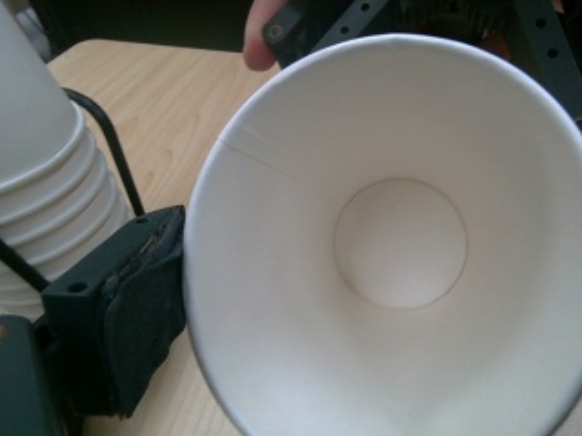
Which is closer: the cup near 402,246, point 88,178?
cup near 402,246
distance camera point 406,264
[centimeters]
12.0
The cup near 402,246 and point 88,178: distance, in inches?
6.4
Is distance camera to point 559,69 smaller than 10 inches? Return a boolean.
true
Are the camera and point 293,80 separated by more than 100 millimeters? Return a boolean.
false
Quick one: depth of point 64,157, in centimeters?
18.6
